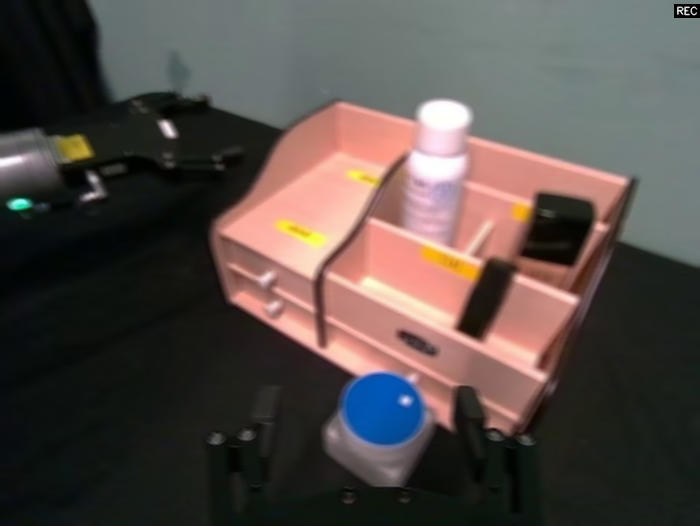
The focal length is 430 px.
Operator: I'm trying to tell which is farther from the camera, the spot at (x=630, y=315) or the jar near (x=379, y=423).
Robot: Of the spot at (x=630, y=315) and the jar near (x=379, y=423), the one with the larger depth is the spot at (x=630, y=315).
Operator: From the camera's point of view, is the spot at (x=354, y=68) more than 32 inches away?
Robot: No.
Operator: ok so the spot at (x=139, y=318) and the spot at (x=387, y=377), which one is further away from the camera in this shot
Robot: Between the spot at (x=139, y=318) and the spot at (x=387, y=377), the object deeper in the scene is the spot at (x=139, y=318).
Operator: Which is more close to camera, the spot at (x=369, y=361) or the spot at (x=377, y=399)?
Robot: Of the spot at (x=369, y=361) and the spot at (x=377, y=399), the shallower in depth is the spot at (x=377, y=399).
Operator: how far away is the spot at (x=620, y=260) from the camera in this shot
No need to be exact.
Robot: From the look of it, the spot at (x=620, y=260) is 18 inches from the camera.
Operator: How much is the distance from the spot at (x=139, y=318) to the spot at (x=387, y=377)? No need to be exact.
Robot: The vector from the spot at (x=139, y=318) to the spot at (x=387, y=377) has a length of 10 inches.
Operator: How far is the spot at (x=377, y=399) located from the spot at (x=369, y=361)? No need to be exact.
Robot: The estimated distance from the spot at (x=369, y=361) to the spot at (x=377, y=399) is 3 inches.
